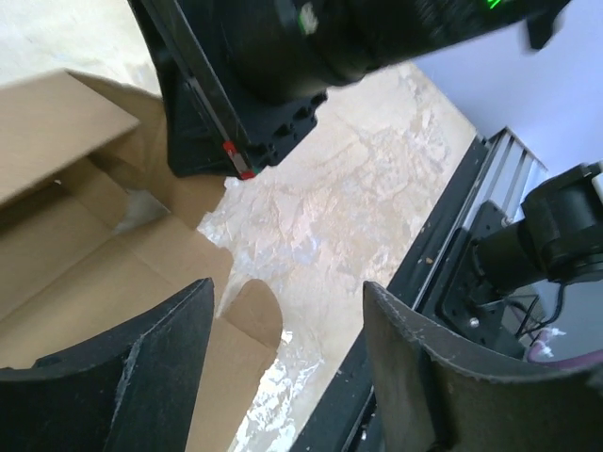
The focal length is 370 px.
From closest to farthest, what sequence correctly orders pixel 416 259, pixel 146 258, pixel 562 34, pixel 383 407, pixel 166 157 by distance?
1. pixel 383 407
2. pixel 166 157
3. pixel 146 258
4. pixel 416 259
5. pixel 562 34

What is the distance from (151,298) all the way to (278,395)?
4.29 inches

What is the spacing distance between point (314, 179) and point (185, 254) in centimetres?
14.7

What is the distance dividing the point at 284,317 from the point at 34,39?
0.943 ft

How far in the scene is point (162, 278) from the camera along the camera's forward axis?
25.0cm

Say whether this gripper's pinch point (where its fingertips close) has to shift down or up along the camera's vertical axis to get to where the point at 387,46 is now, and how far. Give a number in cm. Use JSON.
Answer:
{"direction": "up", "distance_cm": 8.4}

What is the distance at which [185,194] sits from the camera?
0.824ft

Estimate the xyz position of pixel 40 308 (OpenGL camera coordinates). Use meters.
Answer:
(-0.155, -0.046, -0.211)

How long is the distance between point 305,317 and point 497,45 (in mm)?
496

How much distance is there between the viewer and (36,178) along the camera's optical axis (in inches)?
5.69

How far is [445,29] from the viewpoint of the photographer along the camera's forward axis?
11.1 cm

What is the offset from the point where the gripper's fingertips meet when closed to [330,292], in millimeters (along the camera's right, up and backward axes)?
(27, -29, -162)

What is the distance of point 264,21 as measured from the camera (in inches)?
5.02

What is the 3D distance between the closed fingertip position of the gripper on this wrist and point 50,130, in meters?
0.121

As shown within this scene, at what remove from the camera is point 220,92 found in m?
0.144

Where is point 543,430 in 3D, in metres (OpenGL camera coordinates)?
(0.028, -0.024, -0.044)

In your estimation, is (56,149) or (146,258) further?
(146,258)

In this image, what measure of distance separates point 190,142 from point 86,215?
9.8cm

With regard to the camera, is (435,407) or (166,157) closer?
(435,407)

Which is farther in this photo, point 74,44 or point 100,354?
point 74,44

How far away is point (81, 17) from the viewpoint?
0.307 m

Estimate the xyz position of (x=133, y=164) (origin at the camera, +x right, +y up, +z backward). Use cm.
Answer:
(-11.4, 4.2, -23.8)

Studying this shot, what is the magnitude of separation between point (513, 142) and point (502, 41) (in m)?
0.152

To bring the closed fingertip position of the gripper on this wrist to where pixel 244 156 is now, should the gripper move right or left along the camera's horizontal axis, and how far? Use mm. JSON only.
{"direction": "left", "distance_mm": 19}

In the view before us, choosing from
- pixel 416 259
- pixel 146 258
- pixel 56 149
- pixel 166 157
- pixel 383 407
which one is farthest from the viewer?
pixel 416 259

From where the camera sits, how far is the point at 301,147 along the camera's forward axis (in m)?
0.365

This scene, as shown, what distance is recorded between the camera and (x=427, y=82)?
1.793ft
